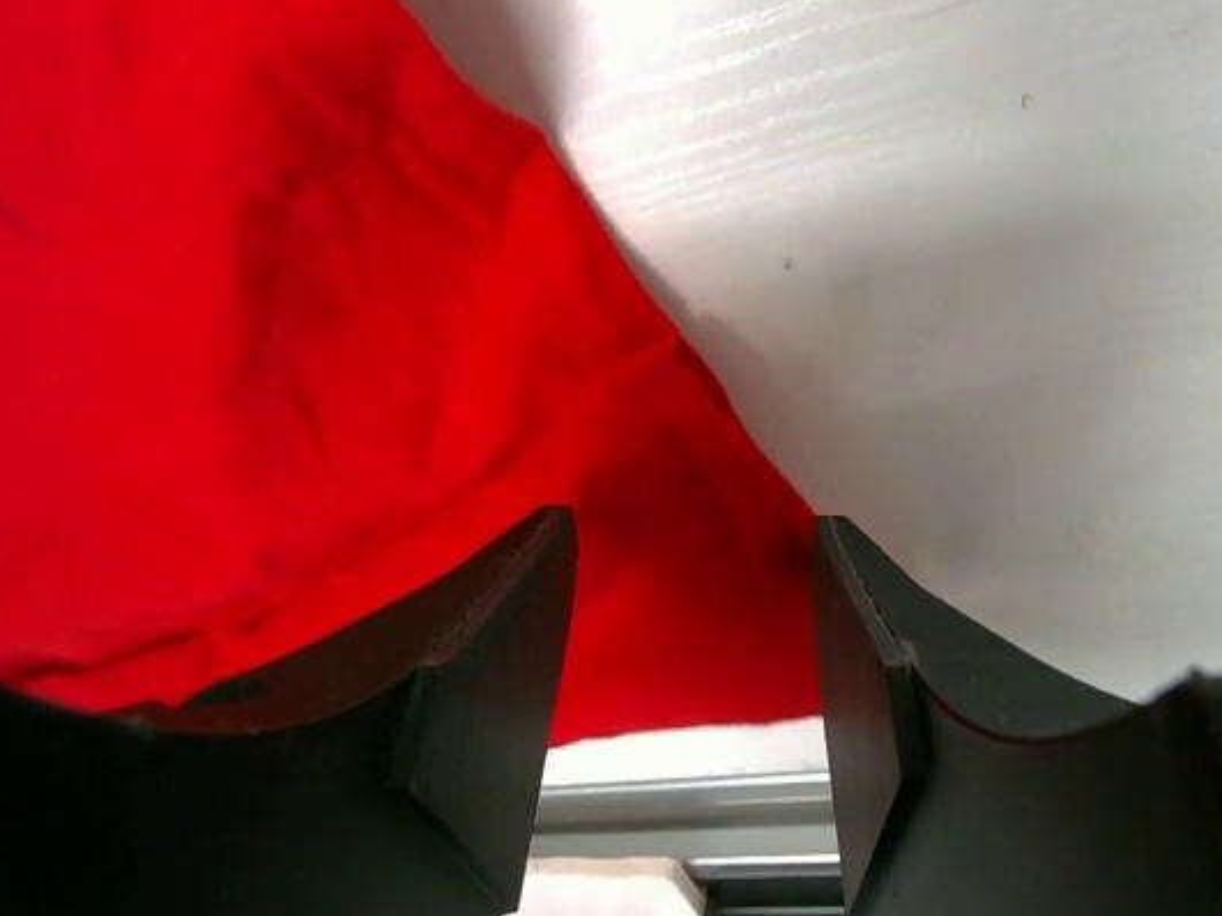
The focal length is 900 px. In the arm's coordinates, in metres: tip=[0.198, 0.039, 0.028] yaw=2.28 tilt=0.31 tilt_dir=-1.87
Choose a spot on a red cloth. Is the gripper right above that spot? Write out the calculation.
Red cloth: at (321, 325)
Where the gripper would land: (709, 473)
Offset right in the picture: about -0.069 m
Offset up in the picture: about 0.025 m
Picture right, in the arm's axes = (cos(yaw), sin(yaw)) = (cos(2.28), sin(2.28)) = (-0.651, 0.759)
Picture up, in the arm's axes = (-sin(yaw), cos(yaw)) = (-0.759, -0.651)
Move = offset right * picture right + offset up * picture up = -0.069 * (-0.651, 0.759) + 0.025 * (-0.759, -0.651) = (0.026, -0.069) m
New position = tip + move = (0.198, 0.039) + (0.026, -0.069) = (0.224, -0.030) m
Length of the move = sqrt(0.026^2 + (-0.069)^2) = 0.074 m
Lined up (within 0.02 m)? 0.074 >= 0.02, so no
